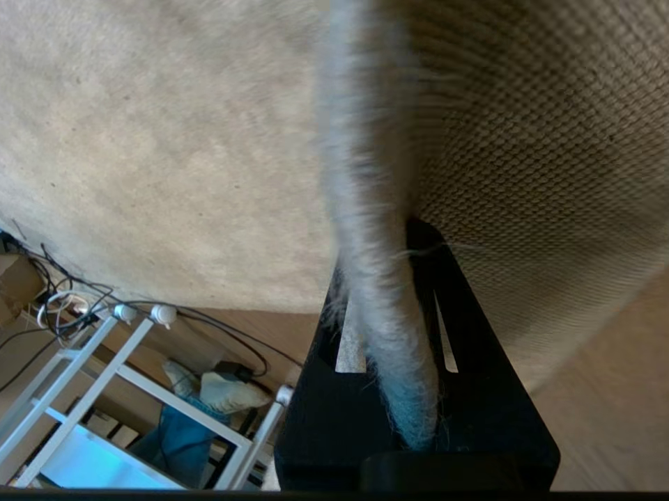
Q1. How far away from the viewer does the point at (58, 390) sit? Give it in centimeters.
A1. 103.4 cm

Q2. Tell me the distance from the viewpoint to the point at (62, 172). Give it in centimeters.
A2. 66.7 cm

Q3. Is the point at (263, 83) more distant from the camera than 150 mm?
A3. Yes

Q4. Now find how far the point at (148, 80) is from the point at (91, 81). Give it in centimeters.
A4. 8.3 cm

